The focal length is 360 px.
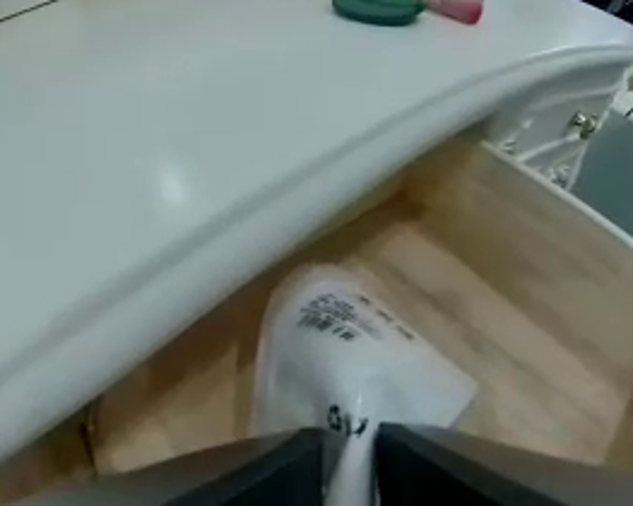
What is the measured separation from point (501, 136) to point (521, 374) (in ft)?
0.581

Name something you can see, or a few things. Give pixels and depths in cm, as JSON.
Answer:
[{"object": "open wooden drawer", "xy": [569, 352], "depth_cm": 20.2}]

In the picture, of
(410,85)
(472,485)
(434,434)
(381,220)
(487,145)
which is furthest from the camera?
(381,220)

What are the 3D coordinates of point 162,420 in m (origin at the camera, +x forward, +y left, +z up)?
(0.172, 0.080, -0.085)

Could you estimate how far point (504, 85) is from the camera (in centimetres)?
15.3

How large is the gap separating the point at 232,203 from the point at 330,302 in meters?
0.055

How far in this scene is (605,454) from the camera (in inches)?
6.27

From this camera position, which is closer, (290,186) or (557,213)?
(290,186)

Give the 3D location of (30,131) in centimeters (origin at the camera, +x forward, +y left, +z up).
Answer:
(10.2, 9.6, 4.0)

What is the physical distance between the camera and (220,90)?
0.383 ft

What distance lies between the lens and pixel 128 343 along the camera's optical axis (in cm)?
7.1

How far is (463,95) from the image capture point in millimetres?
134

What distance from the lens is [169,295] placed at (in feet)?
0.245

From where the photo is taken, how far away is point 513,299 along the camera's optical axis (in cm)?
22.6

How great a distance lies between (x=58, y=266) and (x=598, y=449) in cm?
26.2

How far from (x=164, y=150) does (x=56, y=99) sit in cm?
6.6

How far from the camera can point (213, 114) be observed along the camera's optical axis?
0.107m

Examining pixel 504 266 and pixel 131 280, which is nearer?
pixel 131 280
